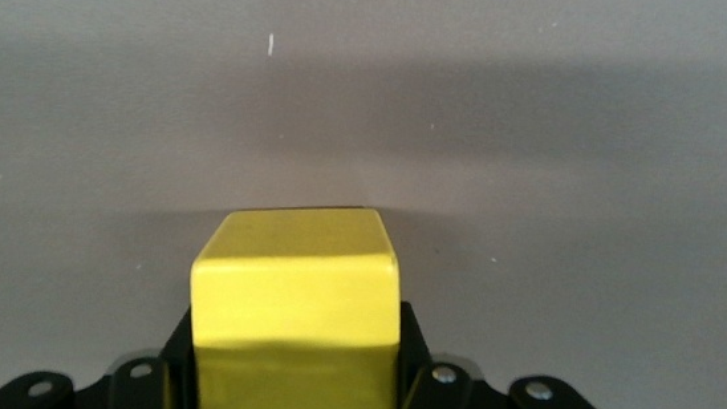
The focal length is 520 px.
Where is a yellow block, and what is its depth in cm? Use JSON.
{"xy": [297, 286], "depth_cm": 12.4}
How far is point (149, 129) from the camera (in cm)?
16.2
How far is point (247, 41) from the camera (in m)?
0.155
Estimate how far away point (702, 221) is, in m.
0.174
